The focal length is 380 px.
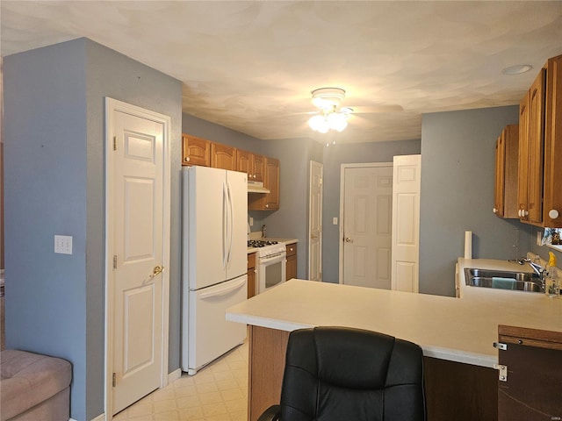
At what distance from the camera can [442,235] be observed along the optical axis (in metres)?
3.93

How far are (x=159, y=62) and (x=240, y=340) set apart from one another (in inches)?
103

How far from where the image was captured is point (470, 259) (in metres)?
3.67

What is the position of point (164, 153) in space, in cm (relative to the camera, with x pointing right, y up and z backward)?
(-87, 43, -286)

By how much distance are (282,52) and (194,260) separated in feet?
5.67

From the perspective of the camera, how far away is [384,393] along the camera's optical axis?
4.29ft

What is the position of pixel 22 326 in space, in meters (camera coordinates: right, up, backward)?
(-1.72, -0.77, -2.53)

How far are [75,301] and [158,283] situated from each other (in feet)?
2.06

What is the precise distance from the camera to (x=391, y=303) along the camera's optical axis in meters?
2.10

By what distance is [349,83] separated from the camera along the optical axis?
3053mm

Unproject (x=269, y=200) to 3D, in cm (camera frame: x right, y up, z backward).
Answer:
(-17, 14, -531)

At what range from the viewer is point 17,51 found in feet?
8.09

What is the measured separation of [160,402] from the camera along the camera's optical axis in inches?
106

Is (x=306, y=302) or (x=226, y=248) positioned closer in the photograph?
(x=306, y=302)

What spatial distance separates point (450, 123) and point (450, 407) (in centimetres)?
294

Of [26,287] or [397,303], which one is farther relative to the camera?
[26,287]

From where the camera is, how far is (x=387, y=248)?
582 centimetres

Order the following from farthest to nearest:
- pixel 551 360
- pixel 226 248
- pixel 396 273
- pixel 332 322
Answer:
pixel 396 273
pixel 226 248
pixel 332 322
pixel 551 360

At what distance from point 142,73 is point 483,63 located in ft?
7.69

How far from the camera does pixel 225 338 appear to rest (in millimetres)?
3512

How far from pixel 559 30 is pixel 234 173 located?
2.56 m

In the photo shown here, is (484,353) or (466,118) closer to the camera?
(484,353)

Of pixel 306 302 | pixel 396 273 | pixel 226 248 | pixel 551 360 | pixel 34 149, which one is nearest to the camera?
pixel 551 360
